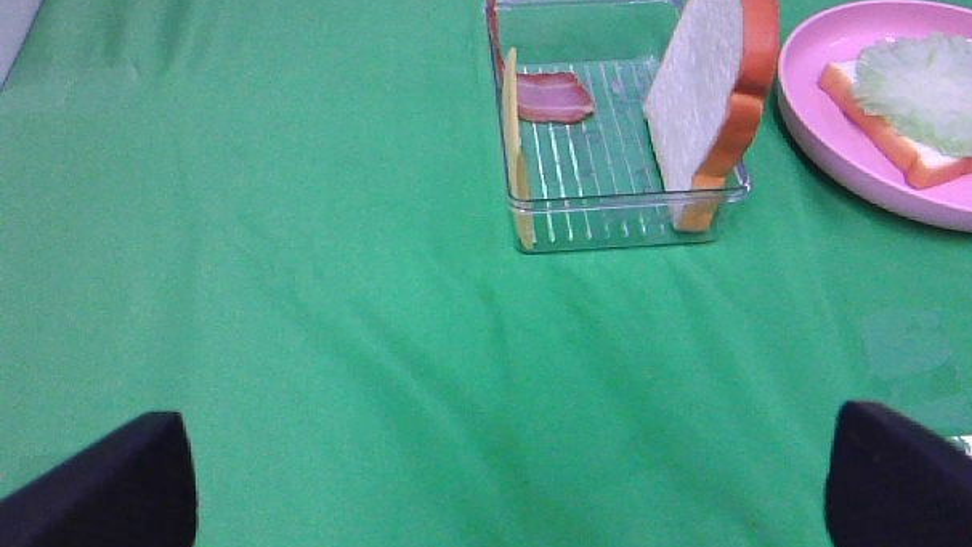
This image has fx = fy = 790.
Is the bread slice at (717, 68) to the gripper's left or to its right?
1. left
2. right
2.
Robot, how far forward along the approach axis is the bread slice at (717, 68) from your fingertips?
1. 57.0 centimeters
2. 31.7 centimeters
2.
